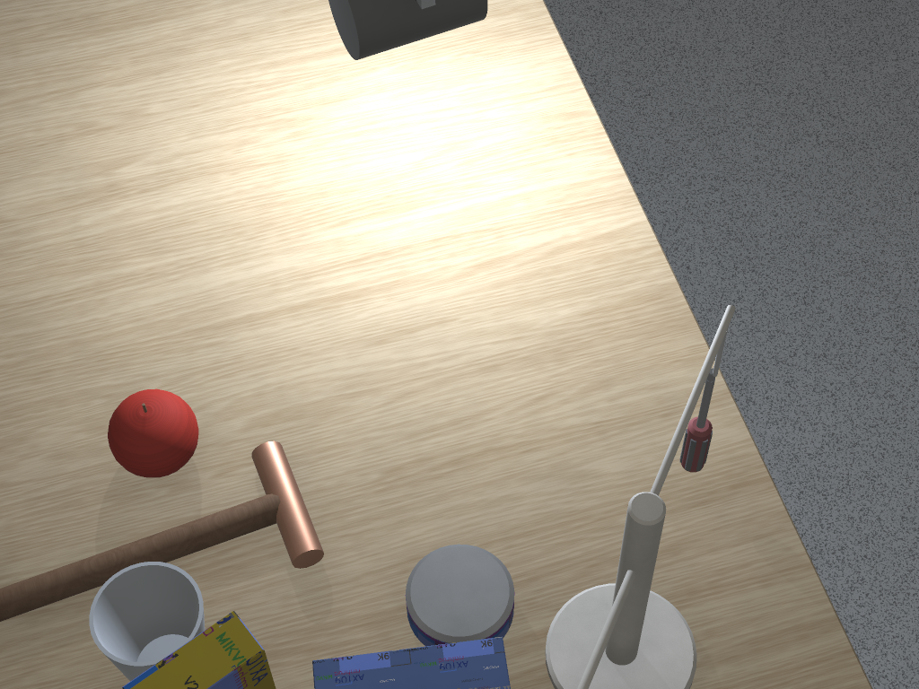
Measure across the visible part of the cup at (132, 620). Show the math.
Actual span ≈ 8.2 cm
Endpoints: (97, 645), (193, 579)
Apparent span = sqrt((193 - 97)^2 + (645 - 579)^2) = 116 px
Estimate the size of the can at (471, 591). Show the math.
Actual span ≈ 8.4 cm
Endpoints: (405, 598), (513, 587)
Apparent span = sqrt((513 - 405)^2 + (598 - 587)^2) = 109 px
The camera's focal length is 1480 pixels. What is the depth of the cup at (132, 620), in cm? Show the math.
Distance from the camera = focal length * actual span / apparent span = 1480 * 8.2 / 116 = 104.6 cm
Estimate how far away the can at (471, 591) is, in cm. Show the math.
Distance from the camera = focal length * actual span / apparent span = 1480 * 8.4 / 109 = 114.1 cm
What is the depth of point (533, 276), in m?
1.372
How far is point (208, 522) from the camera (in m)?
1.199
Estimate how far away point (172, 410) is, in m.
1.217
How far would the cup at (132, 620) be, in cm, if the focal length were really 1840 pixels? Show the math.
Distance from the camera = focal length * actual span / apparent span = 1840 * 8.2 / 116 = 130.1 cm
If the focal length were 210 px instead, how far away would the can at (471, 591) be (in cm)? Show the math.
Distance from the camera = focal length * actual span / apparent span = 210 * 8.4 / 109 = 16.2 cm
